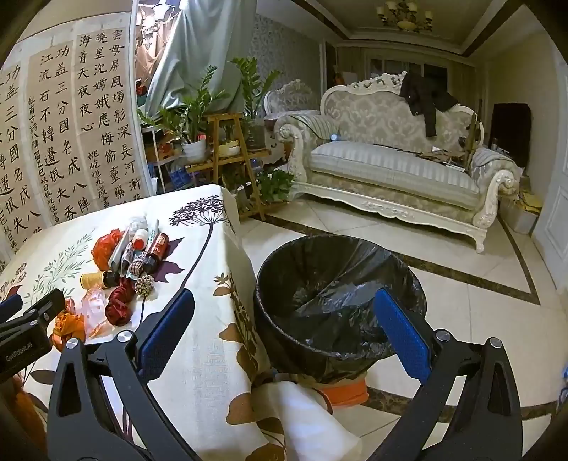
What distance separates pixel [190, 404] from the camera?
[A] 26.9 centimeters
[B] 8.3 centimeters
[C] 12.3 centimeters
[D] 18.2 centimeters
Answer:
[C] 12.3 centimeters
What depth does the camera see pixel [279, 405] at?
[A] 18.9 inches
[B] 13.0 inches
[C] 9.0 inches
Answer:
[C] 9.0 inches
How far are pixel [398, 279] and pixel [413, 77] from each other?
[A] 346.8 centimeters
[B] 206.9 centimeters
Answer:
[B] 206.9 centimeters
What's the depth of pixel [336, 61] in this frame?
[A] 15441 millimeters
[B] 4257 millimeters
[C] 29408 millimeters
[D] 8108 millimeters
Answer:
[B] 4257 millimeters
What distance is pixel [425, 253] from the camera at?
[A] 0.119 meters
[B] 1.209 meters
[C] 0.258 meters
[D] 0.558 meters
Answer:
[B] 1.209 meters
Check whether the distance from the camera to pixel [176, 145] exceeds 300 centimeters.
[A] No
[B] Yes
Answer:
[A] No
